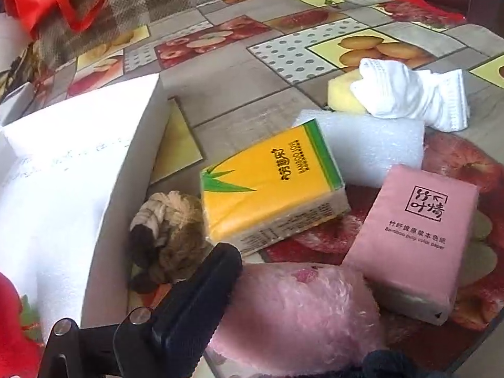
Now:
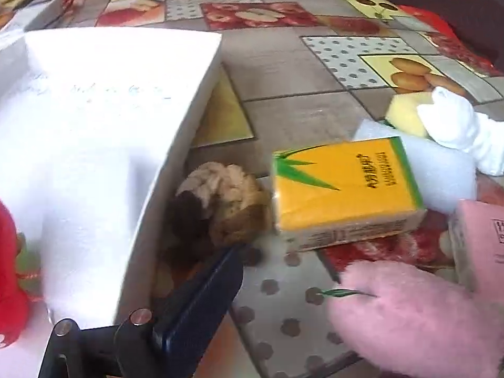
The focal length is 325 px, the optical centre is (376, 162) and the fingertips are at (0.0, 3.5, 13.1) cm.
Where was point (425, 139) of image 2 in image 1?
[363, 114]
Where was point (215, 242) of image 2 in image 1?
[164, 265]
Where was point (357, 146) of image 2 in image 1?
[273, 141]
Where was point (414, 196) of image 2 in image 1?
[330, 177]
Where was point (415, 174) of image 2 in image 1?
[334, 154]
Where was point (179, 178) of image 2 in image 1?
[138, 215]
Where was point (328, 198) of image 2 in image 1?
[247, 201]
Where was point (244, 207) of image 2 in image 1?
[182, 227]
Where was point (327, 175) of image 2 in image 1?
[244, 178]
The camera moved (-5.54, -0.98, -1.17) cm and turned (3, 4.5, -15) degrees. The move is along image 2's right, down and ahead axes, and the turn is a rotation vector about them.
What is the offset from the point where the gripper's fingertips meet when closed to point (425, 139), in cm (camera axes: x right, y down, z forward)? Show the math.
In image 1: (363, 114)
Lens distortion: small
Corrected for the turn = (363, 114) rotated by (-3, -4.5, 15) degrees = (348, 126)
Shift in x = 348 - 425 = -77 px
Pixels from centre = 348 - 376 = -28 px
Depth = (focal length · move right - pixels from centre · move ahead) / shift = (325 · (-5.54) - (-28) · (-1.17)) / (-77) = (-1800.5 - 32.76) / (-77) = -1833.26 / (-77) = 23.8 cm
Right of the camera = (x - centre x) · depth / focal length = (425 - 376) · 23.8 / 325 = 3.6 cm
Down from the camera = (y - centre y) · depth / focal length = (139 - 162) · 23.8 / 325 = -1.7 cm
From the fingertips = (right, down, depth) - fingertips = (3.6, -1.7, 23.8) - (0.0, 3.5, 13.1) = (3.6, -5.2, 10.7) cm
If I closed now, would that point be between the fingertips? no
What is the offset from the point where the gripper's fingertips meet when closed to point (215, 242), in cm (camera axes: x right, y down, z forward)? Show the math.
In image 1: (164, 265)
Lens distortion: too large to triangulate
Depth ≈ 13.7 cm
Right of the camera ≈ -7.6 cm
Down from the camera ≈ 3.8 cm
From the fingertips = (right, down, depth) - fingertips = (-7.6, 3.8, 13.7) - (0.0, 3.5, 13.1) = (-7.6, 0.3, 0.6) cm
If I closed now, would that point be between the fingertips? no
